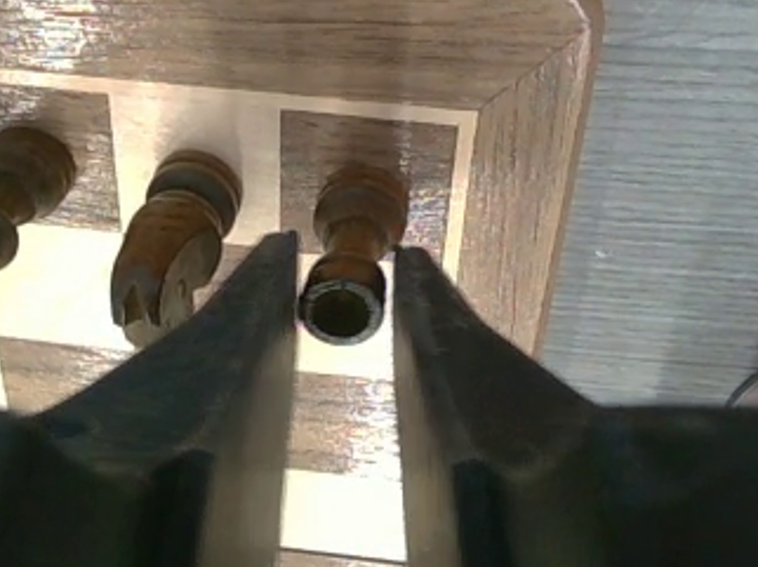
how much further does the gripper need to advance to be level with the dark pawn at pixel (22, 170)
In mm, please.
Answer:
The axial distance from the jaws to the dark pawn at pixel (22, 170) is 16mm.
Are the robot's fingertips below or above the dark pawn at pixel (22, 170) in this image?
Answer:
The robot's fingertips appear below the dark pawn at pixel (22, 170) in the image.
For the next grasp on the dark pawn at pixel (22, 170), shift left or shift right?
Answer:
To line up with the dark pawn at pixel (22, 170), the gripper must shift left.
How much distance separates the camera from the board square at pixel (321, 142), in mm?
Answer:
The board square at pixel (321, 142) sits 162mm from the camera.
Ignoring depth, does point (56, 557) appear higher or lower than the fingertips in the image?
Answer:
In the image, point (56, 557) appears lower than the fingertips.
